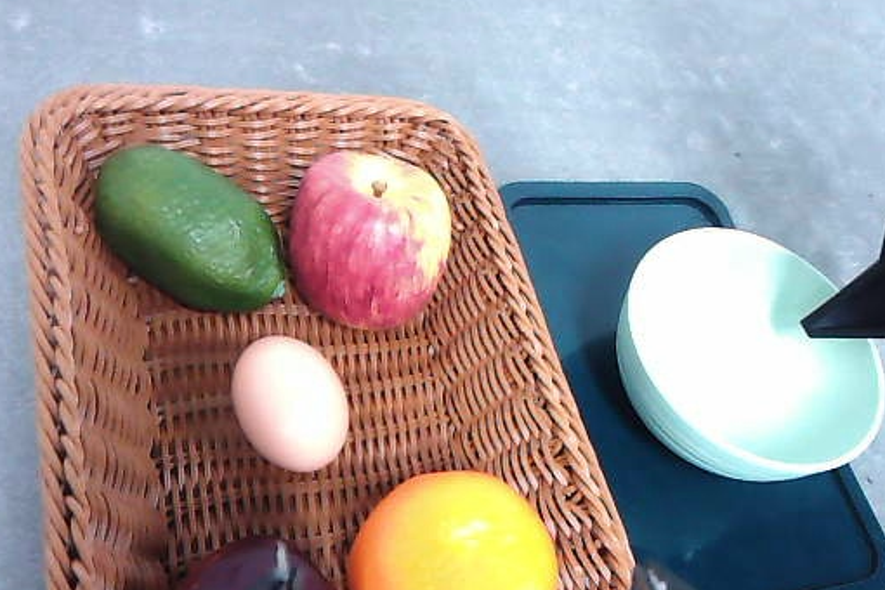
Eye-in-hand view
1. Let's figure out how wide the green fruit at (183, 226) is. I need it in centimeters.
5.4
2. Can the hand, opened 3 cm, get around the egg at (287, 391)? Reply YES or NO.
NO.
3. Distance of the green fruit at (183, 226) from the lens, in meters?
0.318
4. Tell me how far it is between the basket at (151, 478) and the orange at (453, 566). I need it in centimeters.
12.8
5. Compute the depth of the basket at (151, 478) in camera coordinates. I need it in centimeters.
31.1
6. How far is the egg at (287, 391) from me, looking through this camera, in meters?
0.309
